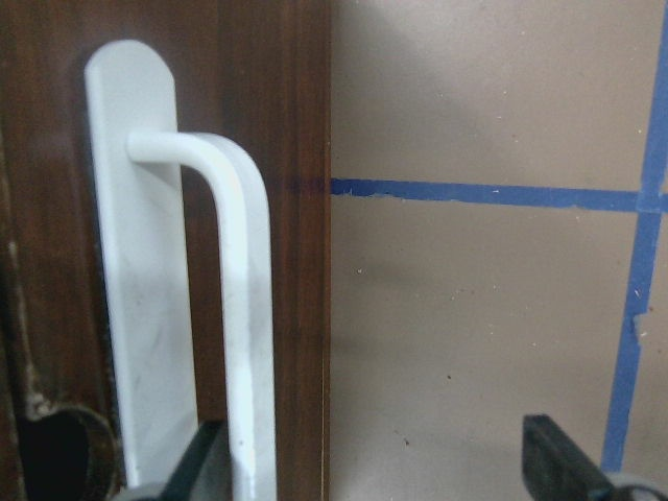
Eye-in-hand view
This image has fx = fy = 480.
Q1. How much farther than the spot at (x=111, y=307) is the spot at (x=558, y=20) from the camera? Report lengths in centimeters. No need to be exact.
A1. 10cm.

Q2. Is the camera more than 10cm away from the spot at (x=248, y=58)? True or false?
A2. True.

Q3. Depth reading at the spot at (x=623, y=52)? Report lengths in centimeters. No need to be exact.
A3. 22cm.

